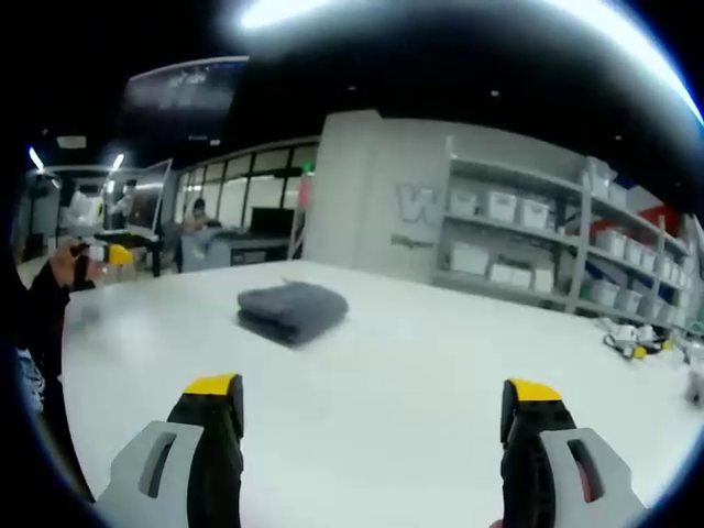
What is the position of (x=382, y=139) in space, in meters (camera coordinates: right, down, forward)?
(0.194, -1.763, 2.672)

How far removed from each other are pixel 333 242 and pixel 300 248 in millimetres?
473

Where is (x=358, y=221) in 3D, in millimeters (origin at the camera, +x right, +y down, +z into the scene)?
(-113, -653, 2829)

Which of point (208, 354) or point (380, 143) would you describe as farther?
point (380, 143)

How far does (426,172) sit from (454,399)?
2.775 meters

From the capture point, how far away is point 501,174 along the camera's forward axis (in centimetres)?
195.0

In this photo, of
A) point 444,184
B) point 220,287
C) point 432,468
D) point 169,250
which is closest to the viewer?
point 432,468

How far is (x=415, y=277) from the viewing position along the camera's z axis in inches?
109.05

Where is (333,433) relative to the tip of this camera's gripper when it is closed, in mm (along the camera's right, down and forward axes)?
(-45, 106, 68)

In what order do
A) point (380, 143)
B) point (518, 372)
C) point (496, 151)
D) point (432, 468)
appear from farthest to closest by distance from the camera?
point (380, 143)
point (496, 151)
point (518, 372)
point (432, 468)

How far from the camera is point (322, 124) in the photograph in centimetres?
317.4

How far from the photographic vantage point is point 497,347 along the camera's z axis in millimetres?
453

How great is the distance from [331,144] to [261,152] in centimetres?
222.8

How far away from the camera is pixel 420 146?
8.393 feet

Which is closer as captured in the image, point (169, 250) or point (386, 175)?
point (386, 175)

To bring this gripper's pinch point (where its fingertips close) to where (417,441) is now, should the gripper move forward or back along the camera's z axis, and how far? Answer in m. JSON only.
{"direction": "forward", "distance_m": 0.067}

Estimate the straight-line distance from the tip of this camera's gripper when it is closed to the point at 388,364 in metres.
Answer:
0.244

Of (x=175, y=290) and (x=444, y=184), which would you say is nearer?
(x=175, y=290)

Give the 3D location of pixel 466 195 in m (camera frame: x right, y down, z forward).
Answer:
(0.968, -0.771, 2.033)

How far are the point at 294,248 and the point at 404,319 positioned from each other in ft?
8.433

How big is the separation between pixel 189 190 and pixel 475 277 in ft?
22.291

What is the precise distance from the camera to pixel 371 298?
721 millimetres

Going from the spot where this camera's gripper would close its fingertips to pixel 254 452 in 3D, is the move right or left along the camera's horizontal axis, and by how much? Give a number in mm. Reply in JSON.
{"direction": "left", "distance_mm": 113}

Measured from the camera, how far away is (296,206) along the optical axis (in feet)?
9.007

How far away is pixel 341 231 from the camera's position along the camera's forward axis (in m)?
2.888

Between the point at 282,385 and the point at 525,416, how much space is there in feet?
0.893

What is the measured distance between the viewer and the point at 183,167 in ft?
15.061
